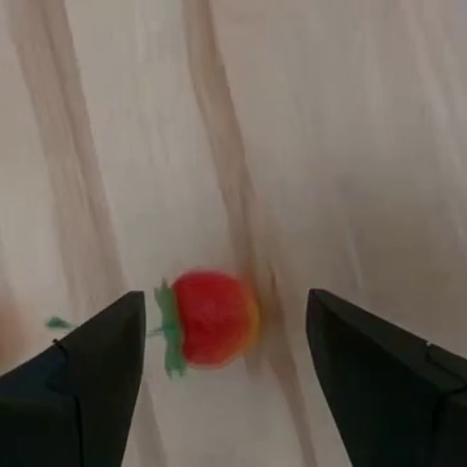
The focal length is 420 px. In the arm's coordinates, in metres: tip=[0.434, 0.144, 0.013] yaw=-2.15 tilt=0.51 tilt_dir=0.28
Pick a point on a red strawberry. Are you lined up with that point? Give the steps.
Red strawberry: at (210, 318)
Where the gripper would land: (225, 307)
Error right in the image: about -0.003 m
Error up in the image: about -0.003 m
Image right, in the arm's axes = (cos(yaw), sin(yaw)) = (cos(-2.15), sin(-2.15)) = (-0.547, -0.837)
Image up, in the arm's axes = (-sin(yaw), cos(yaw)) = (0.837, -0.547)
Move = error right * image right + error up * image up = -0.003 * (-0.547, -0.837) + (-0.003) * (0.837, -0.547) = (-0.001, 0.004) m
Target = tip + move = (0.434, 0.144) + (-0.001, 0.004) = (0.433, 0.148) m
Distance to move = sqrt((-0.001)^2 + 0.004^2) = 0.004 m
Lined up (within 0.02 m)? 0.004 < 0.02, so yes
